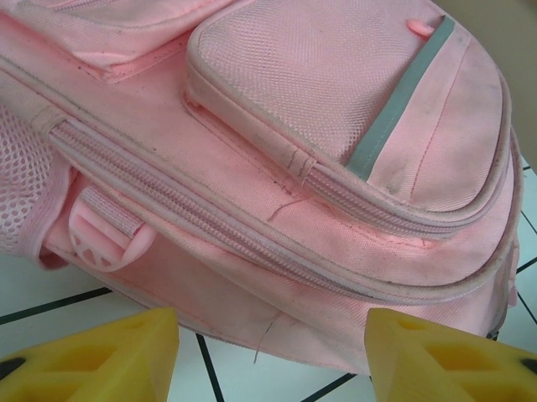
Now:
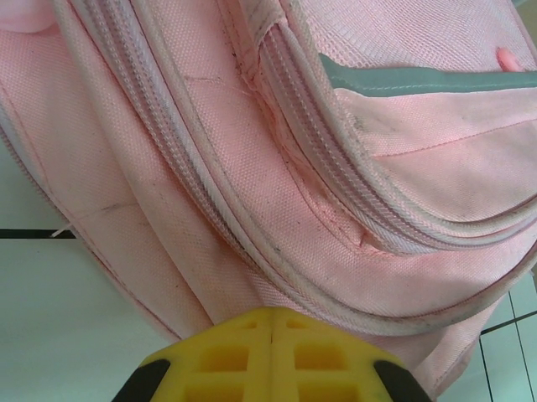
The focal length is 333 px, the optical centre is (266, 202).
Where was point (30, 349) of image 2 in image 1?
out of view
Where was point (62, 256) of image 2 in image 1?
[53, 325]
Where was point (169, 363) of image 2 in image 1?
on the gripper
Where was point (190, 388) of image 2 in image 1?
on the gripper
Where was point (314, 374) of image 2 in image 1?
on the gripper
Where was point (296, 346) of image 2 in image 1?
on the gripper
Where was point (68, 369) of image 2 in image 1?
out of view
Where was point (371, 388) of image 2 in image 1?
on the gripper
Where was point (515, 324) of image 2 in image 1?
out of view
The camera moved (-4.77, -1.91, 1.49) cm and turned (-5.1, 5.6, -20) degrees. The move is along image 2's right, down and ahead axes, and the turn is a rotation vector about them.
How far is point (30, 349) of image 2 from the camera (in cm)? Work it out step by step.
Match in image 1: out of view, so can't triangulate
Estimated depth ≈ 13.1 cm
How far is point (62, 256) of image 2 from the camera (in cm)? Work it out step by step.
Match in image 1: (53, 325)
Lens distortion: small
Without the rotation = (53, 325) rotated by (5.1, -5.6, 20) degrees = (-18, 211)
Parallax in x = -18 − 62 = -80 px
Pixels from centre = -18 − 266 = -284 px
Depth = (focal length × move right − pixels from centre × move ahead) ÷ parallax = (333 × (-4.77) − (-284) × 1.49) ÷ (-80) = (-1588.41 − (-423.16)) ÷ (-80) = -1165.25 ÷ (-80) = 14.6 cm
